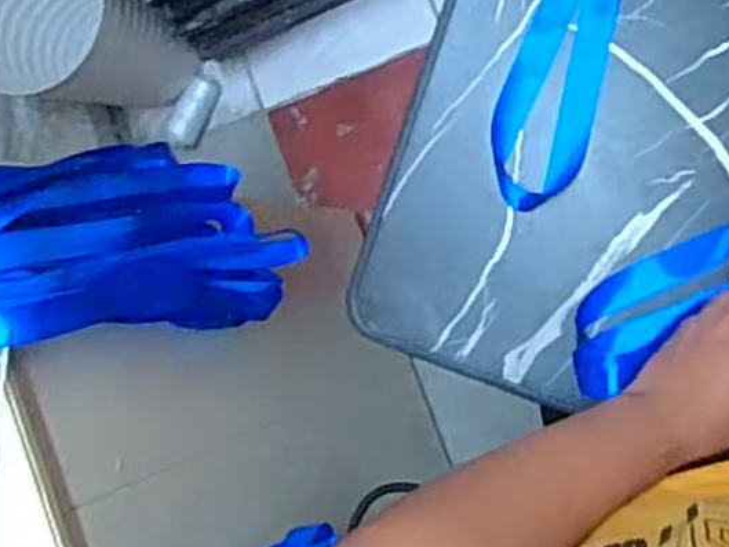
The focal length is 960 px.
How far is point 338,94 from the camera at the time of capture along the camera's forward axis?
144.5 cm

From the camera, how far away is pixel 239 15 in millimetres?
1362

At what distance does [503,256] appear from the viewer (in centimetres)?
68.5

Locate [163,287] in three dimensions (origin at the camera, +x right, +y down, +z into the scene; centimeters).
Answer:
(-15.4, 0.9, 79.8)

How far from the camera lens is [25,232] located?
67.0cm

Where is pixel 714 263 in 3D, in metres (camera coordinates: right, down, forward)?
(0.243, -0.007, 0.635)

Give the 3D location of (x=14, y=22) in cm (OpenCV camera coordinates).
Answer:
(-44.8, -33.2, 132.6)

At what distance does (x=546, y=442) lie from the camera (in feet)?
1.746

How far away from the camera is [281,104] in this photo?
60.72 inches

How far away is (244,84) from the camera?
152.5 centimetres

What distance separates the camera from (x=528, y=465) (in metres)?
0.512

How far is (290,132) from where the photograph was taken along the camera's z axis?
1490 millimetres

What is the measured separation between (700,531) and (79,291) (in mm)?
493

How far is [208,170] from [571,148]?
40.1 cm

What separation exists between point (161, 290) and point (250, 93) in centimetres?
79.8

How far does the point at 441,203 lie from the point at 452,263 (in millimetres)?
46

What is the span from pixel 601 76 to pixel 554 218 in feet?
0.348

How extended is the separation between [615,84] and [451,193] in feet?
0.464
